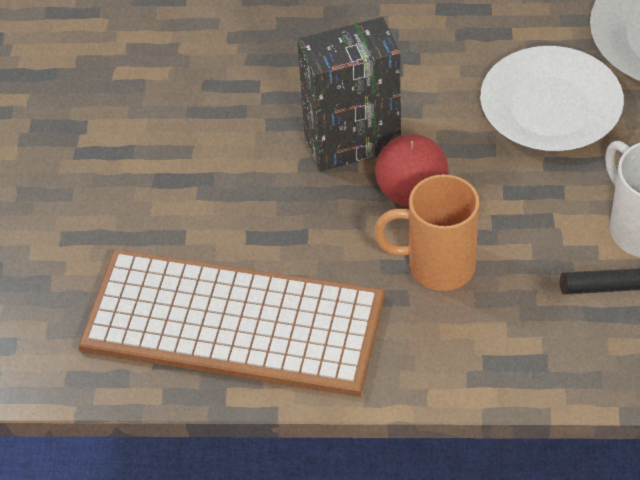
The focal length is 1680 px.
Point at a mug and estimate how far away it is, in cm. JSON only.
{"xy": [435, 245], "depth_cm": 173.2}
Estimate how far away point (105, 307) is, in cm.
177.7
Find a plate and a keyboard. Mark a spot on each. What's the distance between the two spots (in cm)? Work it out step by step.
Plate: at (552, 98), depth: about 194.9 cm
Keyboard: at (234, 322), depth: about 175.8 cm
Offset across the image: about 43.8 cm
Depth offset = 194.9 - 175.8 = 19.1 cm
Distance = sqrt(offset across the image^2 + depth offset^2) = sqrt(43.8^2 + 19.1^2) = 47.8 cm
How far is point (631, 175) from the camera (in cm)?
181.2
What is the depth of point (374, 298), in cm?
177.2
